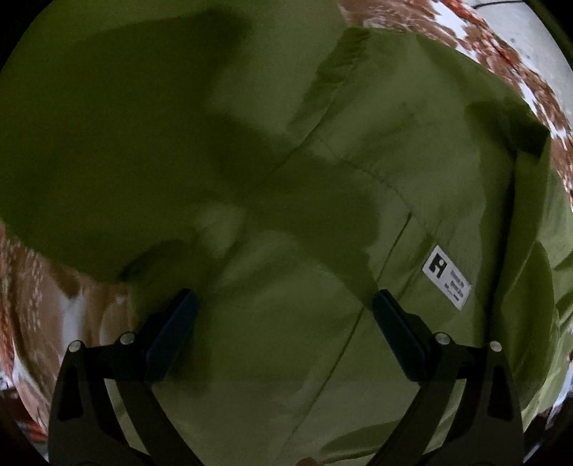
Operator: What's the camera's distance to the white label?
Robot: 0.117 meters.
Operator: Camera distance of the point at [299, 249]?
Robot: 0.114 meters.
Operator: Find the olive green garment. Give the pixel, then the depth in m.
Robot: [322, 179], 0.120 meters
